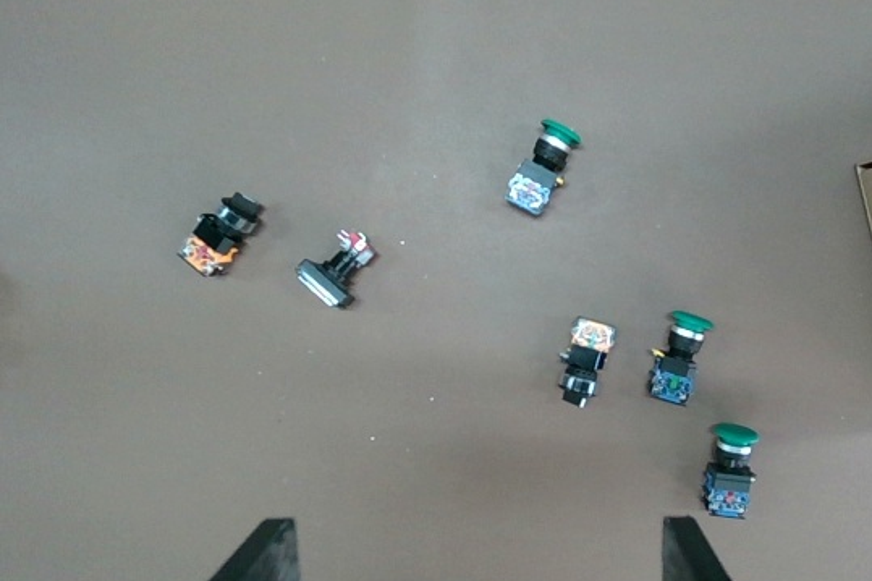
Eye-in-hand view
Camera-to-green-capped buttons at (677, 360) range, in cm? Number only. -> 54.9
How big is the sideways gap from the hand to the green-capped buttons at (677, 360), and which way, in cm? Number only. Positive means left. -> -15.1
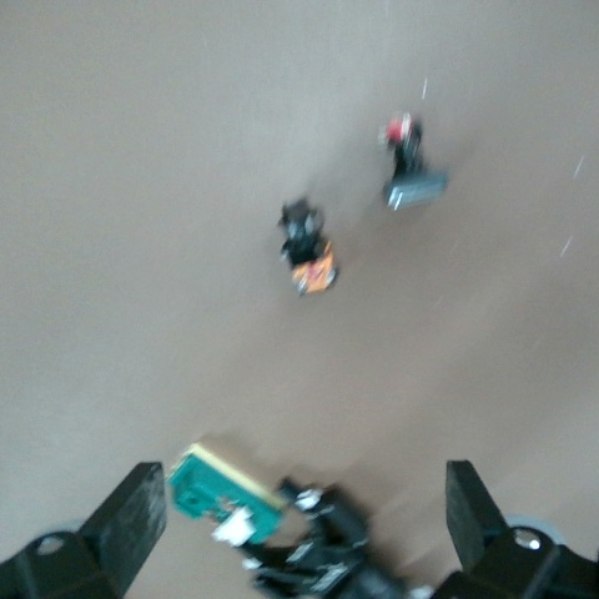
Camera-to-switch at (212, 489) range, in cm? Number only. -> 47.6
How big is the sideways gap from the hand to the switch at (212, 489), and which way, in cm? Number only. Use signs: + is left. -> +11.0
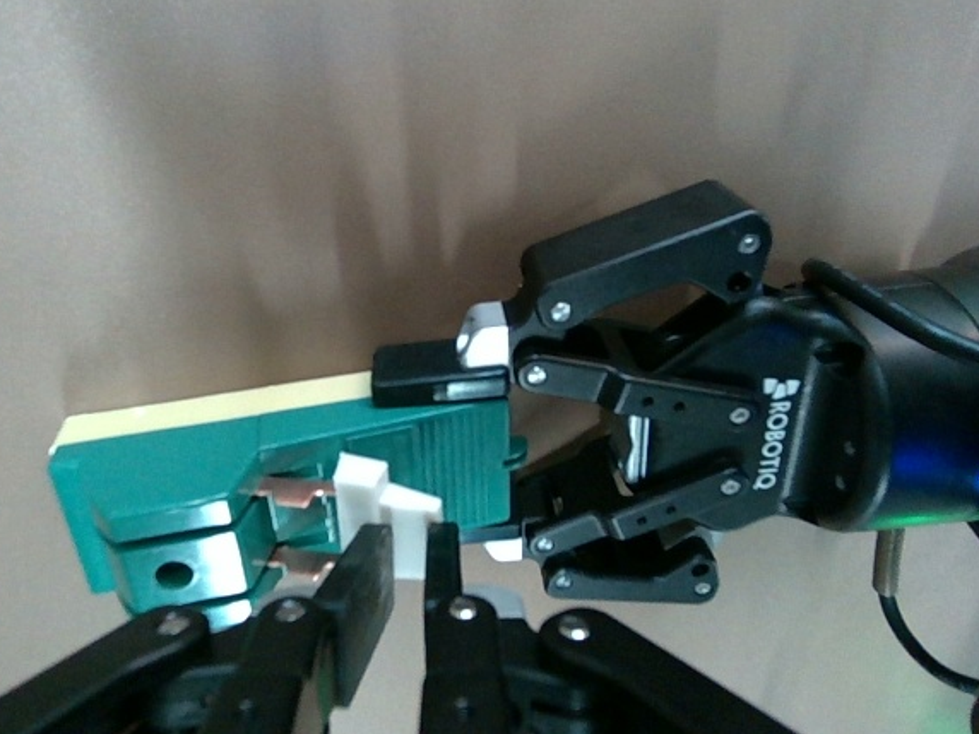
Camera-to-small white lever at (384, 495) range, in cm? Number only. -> 15.6
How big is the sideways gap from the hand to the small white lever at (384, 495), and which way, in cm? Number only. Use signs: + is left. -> +0.3
